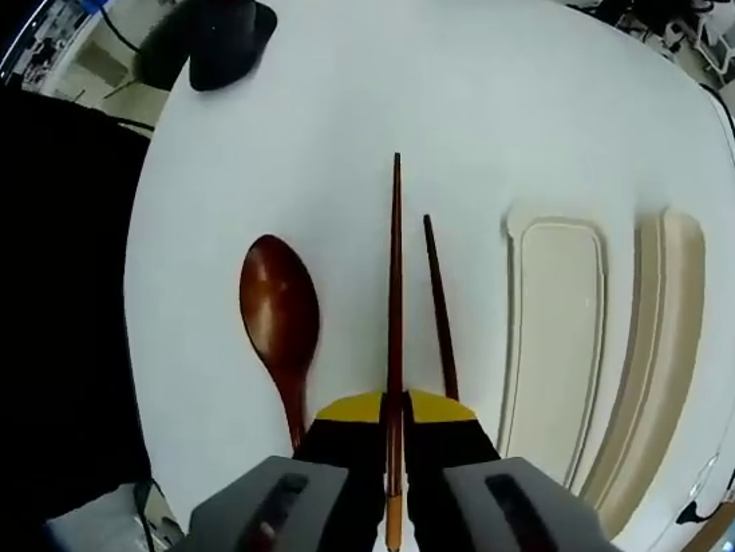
depth reading for the spot at pixel column 208, row 306 ... 0.138 meters
line length the spot at pixel column 478, row 336 to the spot at pixel column 340, row 44 ... 0.187 meters
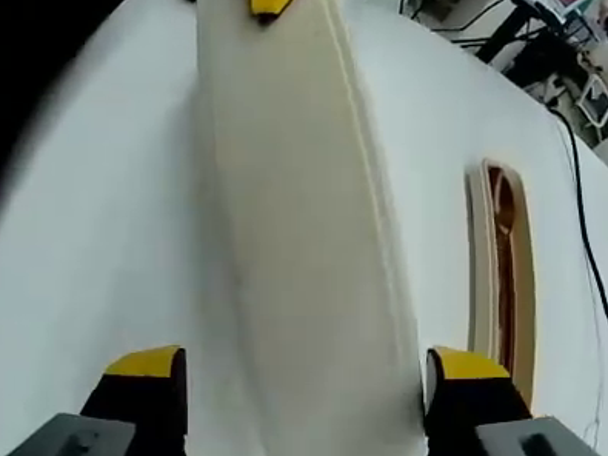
depth reading for the spot at pixel column 400, row 145 ... 0.233 meters
line length the spot at pixel column 360, row 14 to the spot at pixel column 314, row 197 ... 0.304 meters
